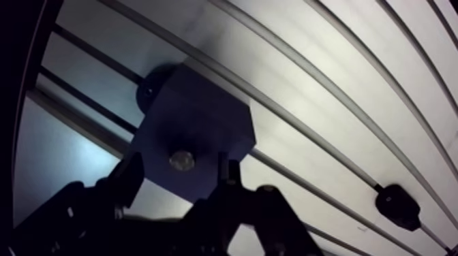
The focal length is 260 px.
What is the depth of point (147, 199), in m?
0.284
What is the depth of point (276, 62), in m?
0.222
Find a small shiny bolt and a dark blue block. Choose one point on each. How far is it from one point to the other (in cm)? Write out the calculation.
Small shiny bolt: at (182, 161), depth ≈ 18.0 cm
Dark blue block: at (197, 122), depth ≈ 17.4 cm
Offset across the image ≈ 2.9 cm
Depth offset = 18.0 - 17.4 = 0.6 cm
Distance = sqrt(offset across the image^2 + depth offset^2) = sqrt(2.9^2 + 0.6^2) = 3.0 cm
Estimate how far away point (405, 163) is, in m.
0.279
